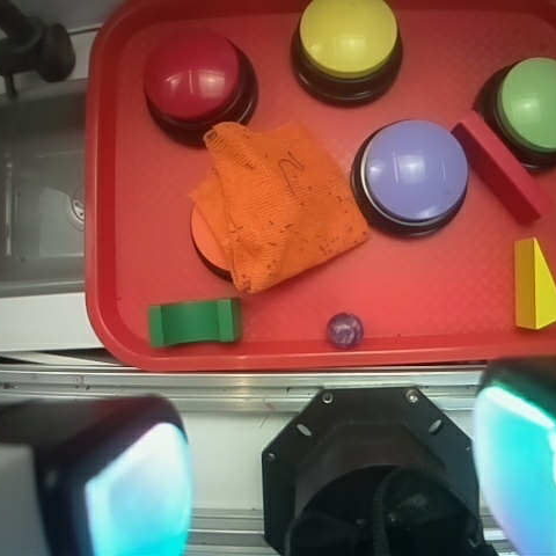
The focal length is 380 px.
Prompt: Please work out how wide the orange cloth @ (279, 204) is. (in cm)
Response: Measured across, the orange cloth @ (279, 204) comes to 10.1 cm.

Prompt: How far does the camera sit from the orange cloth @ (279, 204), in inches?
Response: The orange cloth @ (279, 204) is at a depth of 9.5 in.

